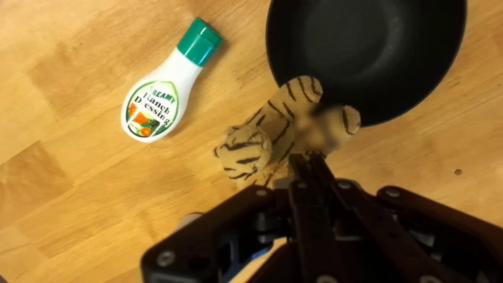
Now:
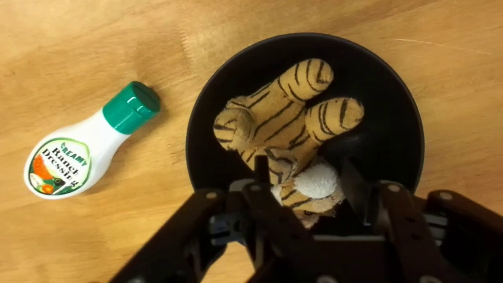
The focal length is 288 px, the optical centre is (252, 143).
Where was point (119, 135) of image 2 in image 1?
[196, 68]
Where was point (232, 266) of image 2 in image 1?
hidden
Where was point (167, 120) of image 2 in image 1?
[227, 50]
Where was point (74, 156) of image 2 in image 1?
[163, 96]
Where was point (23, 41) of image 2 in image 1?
[83, 11]
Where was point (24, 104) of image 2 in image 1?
[96, 70]
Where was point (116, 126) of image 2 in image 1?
[194, 59]
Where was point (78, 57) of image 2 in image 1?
[136, 13]
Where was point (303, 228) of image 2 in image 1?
on the gripper
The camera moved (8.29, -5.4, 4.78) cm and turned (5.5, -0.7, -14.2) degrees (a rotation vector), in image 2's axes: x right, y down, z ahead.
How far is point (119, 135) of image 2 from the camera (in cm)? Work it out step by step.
Same point in image 1: (196, 68)
Lens distortion: small
Without the rotation = (196, 68) rotated by (-5.5, 0.7, 14.2) degrees = (217, 86)
Parallax in x = 217 - 119 = 98 px
Pixels from centre = 217 - 252 = -35 px
Depth = (focal length · move right - pixels from centre · move ahead) / parallax = (288 · 8.29 - (-35) · 4.78) / 98 = (2387.52 - (-167.3)) / 98 = 2554.82 / 98 = 26.1 cm
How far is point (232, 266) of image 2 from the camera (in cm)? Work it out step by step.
Same point in image 1: hidden, so can't triangulate
Depth by eye ≈ 31.2 cm
